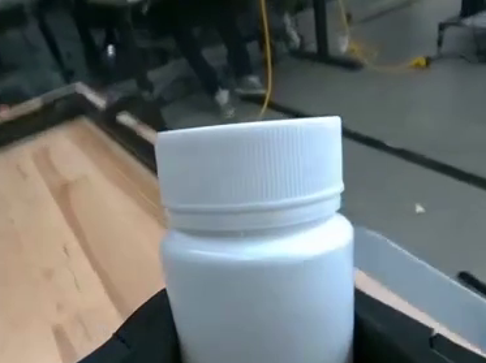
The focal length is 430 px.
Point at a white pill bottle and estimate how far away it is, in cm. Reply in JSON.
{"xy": [253, 250], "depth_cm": 7.2}
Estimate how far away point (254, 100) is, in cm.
268.9
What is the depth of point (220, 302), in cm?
7.4
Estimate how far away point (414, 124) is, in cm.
205.1
